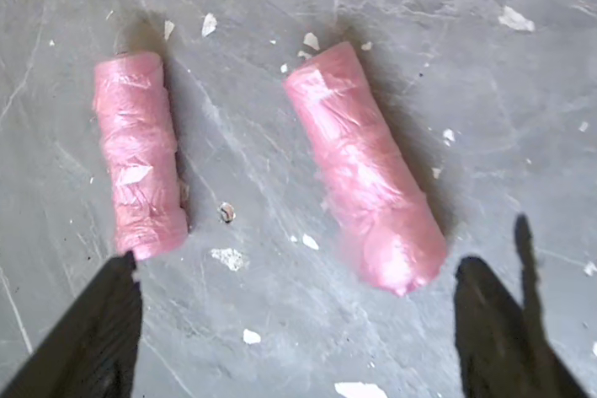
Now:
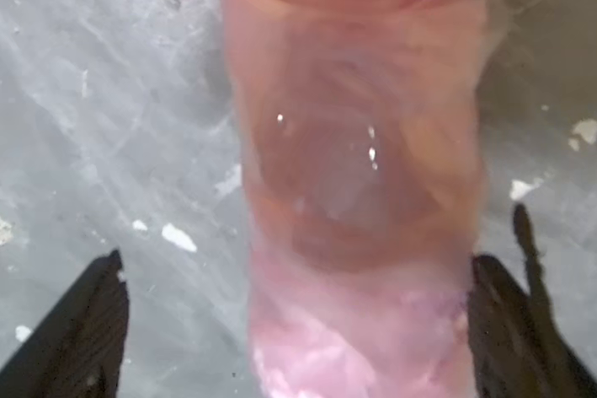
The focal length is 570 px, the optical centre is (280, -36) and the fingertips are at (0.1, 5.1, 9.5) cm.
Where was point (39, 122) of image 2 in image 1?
[252, 189]
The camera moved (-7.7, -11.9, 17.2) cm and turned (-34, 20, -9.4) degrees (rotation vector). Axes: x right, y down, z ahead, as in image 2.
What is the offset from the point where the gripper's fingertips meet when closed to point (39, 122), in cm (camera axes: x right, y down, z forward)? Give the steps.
Same point in image 1: (252, 189)
Lens distortion: small, but non-square pixels can throw off triangulation
Depth ≈ 12.7 cm
Right of the camera ≈ -5.4 cm
Down from the camera ≈ 3.3 cm
From the fingertips = (right, down, depth) - fingertips = (-5.4, 3.3, 12.7) - (0.1, 5.1, 9.5) = (-5.5, -1.8, 3.2) cm
Between the fingers? no
